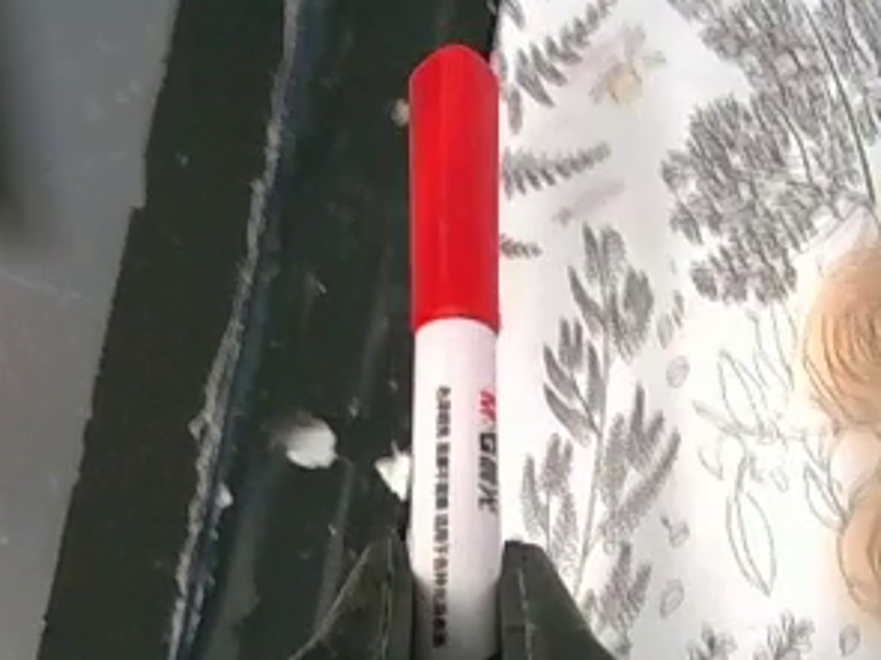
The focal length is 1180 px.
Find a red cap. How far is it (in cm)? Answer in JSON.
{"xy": [452, 88], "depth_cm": 15.5}
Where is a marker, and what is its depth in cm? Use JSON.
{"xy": [470, 559], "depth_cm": 12.9}
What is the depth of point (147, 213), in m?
0.353
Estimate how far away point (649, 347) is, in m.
0.255
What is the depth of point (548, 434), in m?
0.264
